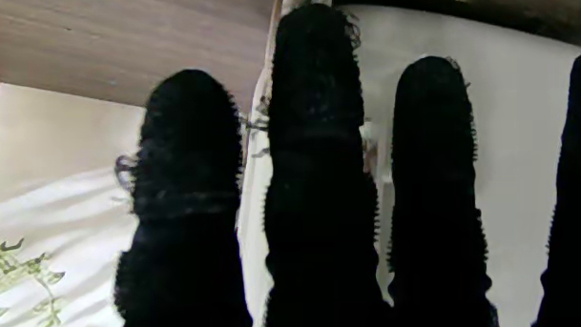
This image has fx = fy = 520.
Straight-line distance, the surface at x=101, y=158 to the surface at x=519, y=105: 16.5 inches.
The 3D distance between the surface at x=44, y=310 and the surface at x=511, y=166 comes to 16.9 inches.
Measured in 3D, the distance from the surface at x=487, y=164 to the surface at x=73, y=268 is 16.2 inches.
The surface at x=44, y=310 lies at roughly 19.9 inches from the camera.
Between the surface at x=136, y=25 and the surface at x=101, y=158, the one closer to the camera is the surface at x=136, y=25.
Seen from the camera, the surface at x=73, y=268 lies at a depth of 20.4 inches.
